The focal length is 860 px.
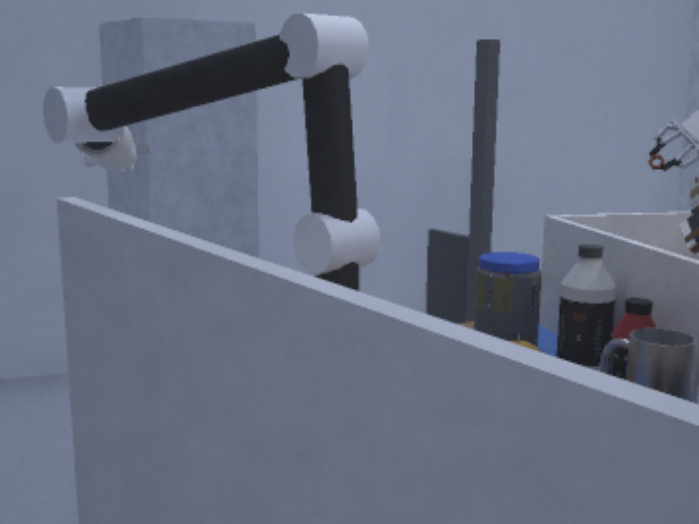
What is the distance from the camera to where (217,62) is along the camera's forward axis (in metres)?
1.06

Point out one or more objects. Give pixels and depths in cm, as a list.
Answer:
- bottle [585, 310]: 107.1 cm
- jar [508, 296]: 115.4 cm

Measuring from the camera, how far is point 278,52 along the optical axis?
102.9 cm

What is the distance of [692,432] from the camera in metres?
0.32

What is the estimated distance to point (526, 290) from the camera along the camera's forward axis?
3.791 feet

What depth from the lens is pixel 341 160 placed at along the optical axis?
1.03m

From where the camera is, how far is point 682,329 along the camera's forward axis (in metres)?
0.98

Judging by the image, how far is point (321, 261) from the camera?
3.375 ft

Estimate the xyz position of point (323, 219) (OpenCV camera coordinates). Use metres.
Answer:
(-0.030, -0.050, 1.022)

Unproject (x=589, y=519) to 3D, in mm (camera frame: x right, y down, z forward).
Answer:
(104, 111, 368)

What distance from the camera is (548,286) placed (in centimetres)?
130.1
